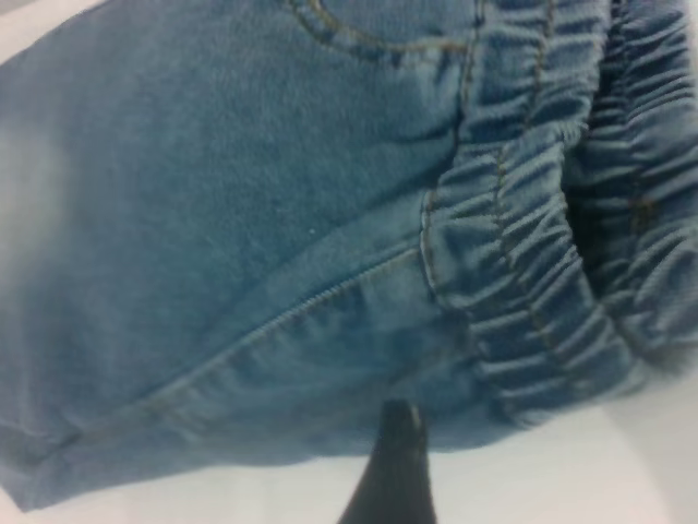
Distance from camera to the spot at <661, 501>: does it exceed 300 mm? Reply YES or NO.
Answer: NO.
The spot at <616, 509> is less than 100 mm from camera, true? Reply YES or NO.
Answer: NO.
How far is the spot at <692, 496> from me, looking through this camera? [millimeters]
Answer: 210 mm.
Give an estimate of the distance between the spot at <616, 509> and the spot at <661, 501>. [millimeters]
Answer: 15 mm.
